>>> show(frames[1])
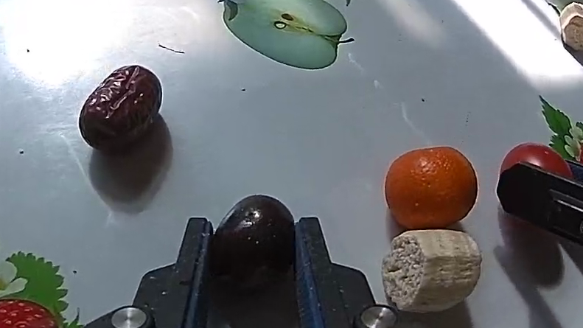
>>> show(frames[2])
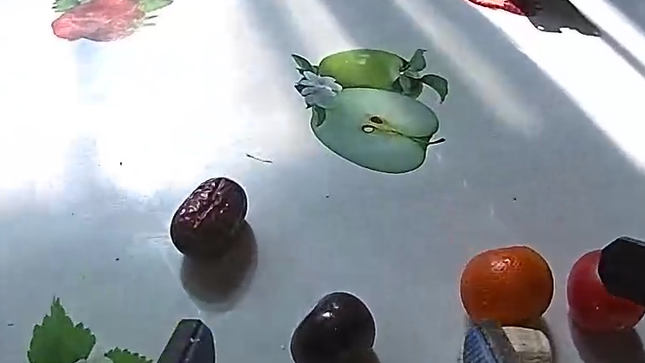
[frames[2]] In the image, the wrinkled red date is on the left.
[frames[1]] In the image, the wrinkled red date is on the left.
